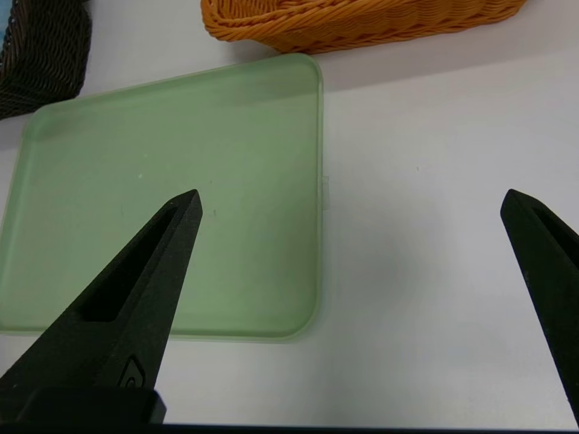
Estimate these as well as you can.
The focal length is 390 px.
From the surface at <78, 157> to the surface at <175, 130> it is 13cm.
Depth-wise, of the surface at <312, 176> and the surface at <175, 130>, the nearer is the surface at <312, 176>.
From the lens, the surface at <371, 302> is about 30cm away.
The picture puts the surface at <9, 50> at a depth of 40cm.
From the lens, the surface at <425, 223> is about 30cm away.
